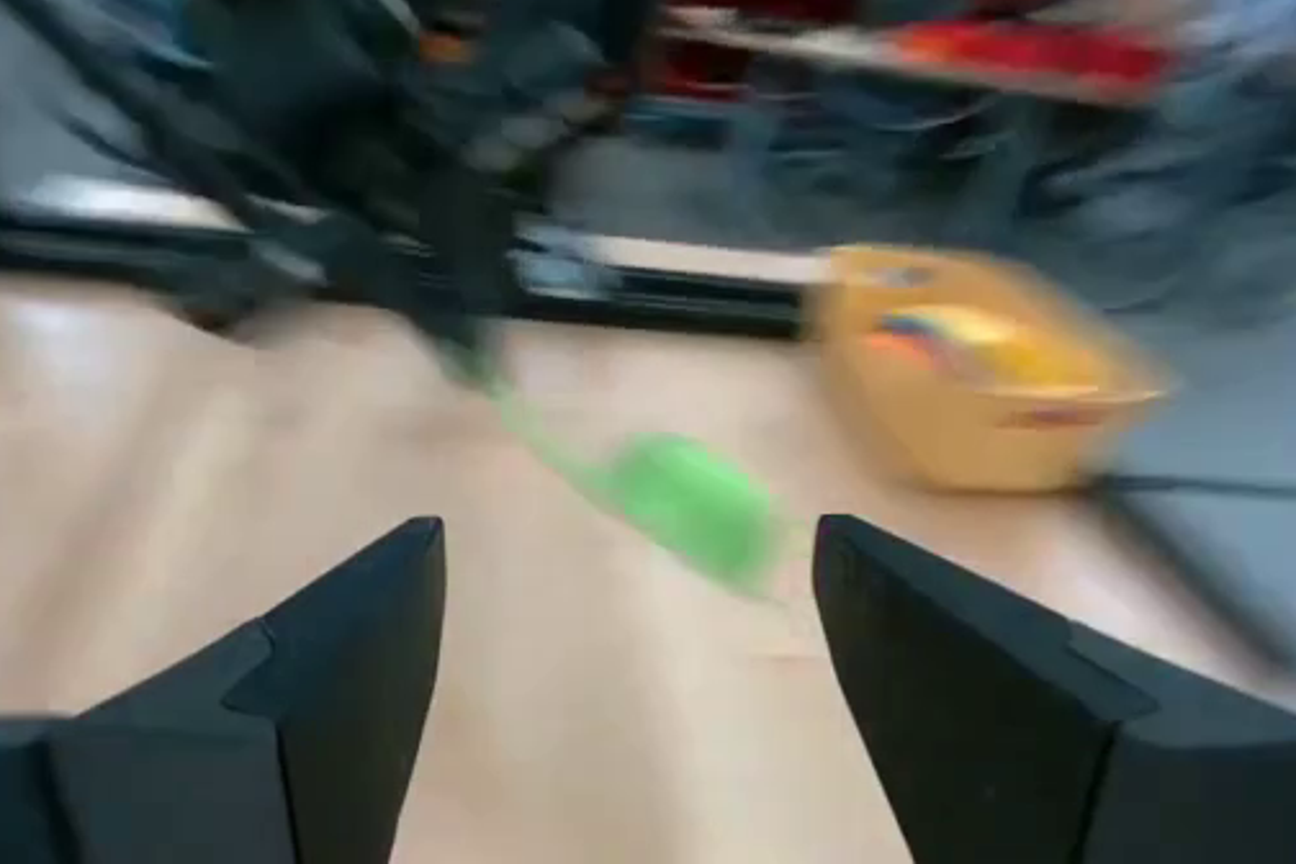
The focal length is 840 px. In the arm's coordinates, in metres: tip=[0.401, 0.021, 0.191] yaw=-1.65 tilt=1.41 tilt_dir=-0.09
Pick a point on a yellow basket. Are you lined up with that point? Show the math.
Yellow basket: pixel (973, 438)
Spot straight below the gripper: below the picture
Offset right in the picture ≈ 0.244 m
Offset up in the picture ≈ 0.310 m
Picture right, in the arm's axes = (cos(yaw), sin(yaw)) = (cos(-1.65), sin(-1.65)) = (-0.079, -0.997)
Picture up, in the arm's axes = (-sin(yaw), cos(yaw)) = (0.997, -0.079)
Move = offset right × picture right + offset up × picture up = 0.244 × (-0.079, -0.997) + 0.310 × (0.997, -0.079) = (0.290, -0.268) m
Goal = tip + move = (0.401, 0.021) + (0.290, -0.268) = (0.691, -0.247) m
Distance to move = √(0.290² + (-0.268)²) = 0.395 m
Lined up (within 0.02 m)? 0.395 ≥ 0.02, so no
